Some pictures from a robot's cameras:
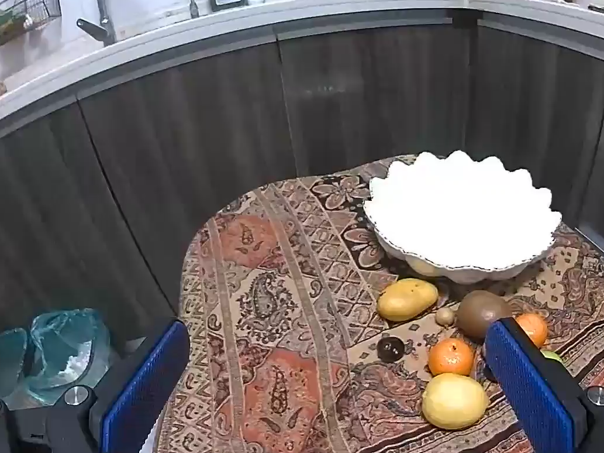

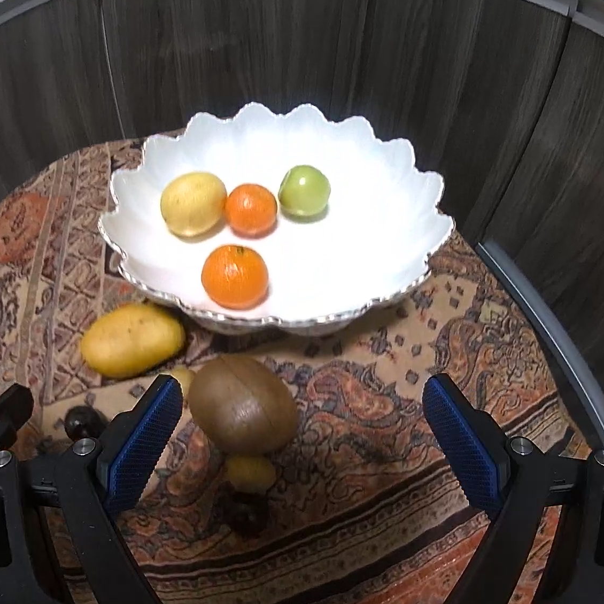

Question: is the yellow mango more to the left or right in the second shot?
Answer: Left.

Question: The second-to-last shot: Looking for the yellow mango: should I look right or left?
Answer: Right.

